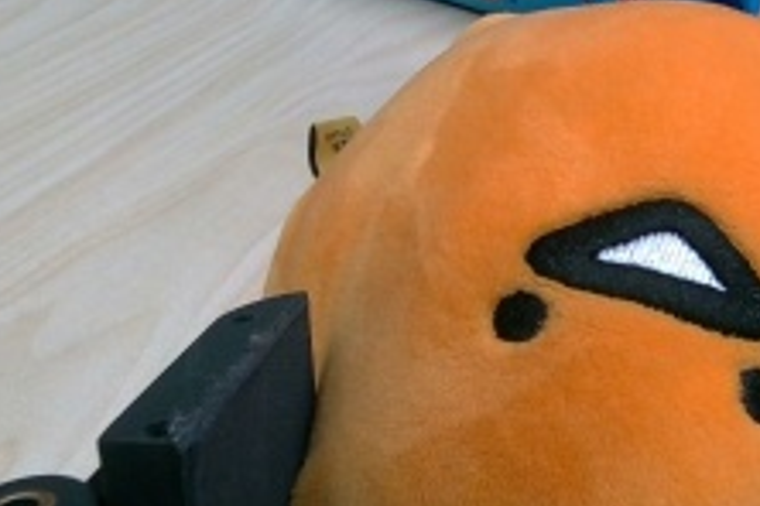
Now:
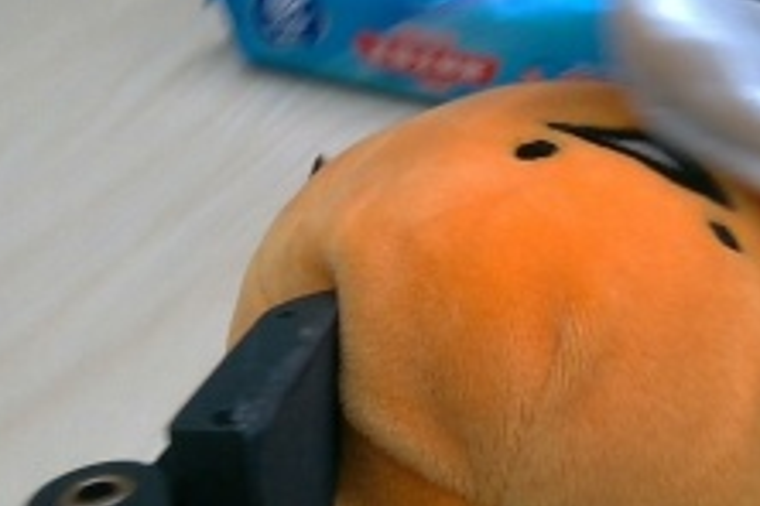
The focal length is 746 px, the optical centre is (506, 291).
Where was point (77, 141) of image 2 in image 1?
[118, 6]
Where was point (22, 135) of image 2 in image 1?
out of view
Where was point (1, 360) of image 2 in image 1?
[55, 199]
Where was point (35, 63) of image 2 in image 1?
out of view
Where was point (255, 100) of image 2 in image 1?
out of view
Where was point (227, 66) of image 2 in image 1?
out of view
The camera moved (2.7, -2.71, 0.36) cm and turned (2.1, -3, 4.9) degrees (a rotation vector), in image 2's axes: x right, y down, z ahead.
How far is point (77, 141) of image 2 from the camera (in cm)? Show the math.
Same point in image 1: (118, 6)
Lens distortion: small
Without the rotation = (118, 6) rotated by (-2.1, 3, -4.9) degrees = (150, 75)
Shift in x = 150 − 77 = 73 px
Pixels from centre = 150 − 506 = -356 px
Depth = (focal length × move right − pixels from centre × move ahead) / shift = (746 × 2.7 − (-356) × 0.36) / 73 = (2014.2 − (-128.16)) / 73 = 2142.36 / 73 = 29.3 cm
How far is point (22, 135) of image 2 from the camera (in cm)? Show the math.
Same point in image 1: out of view, so can't triangulate
Depth ≈ 28.9 cm
